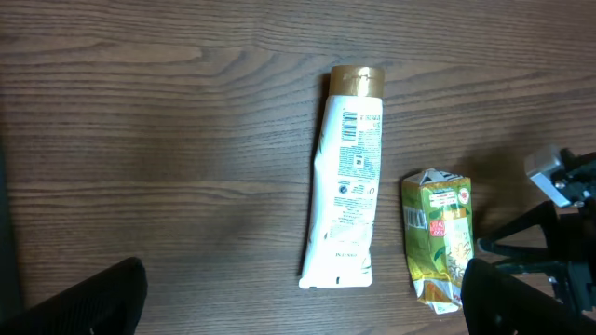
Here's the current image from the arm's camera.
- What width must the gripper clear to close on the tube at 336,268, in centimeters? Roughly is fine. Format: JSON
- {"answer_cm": 6}
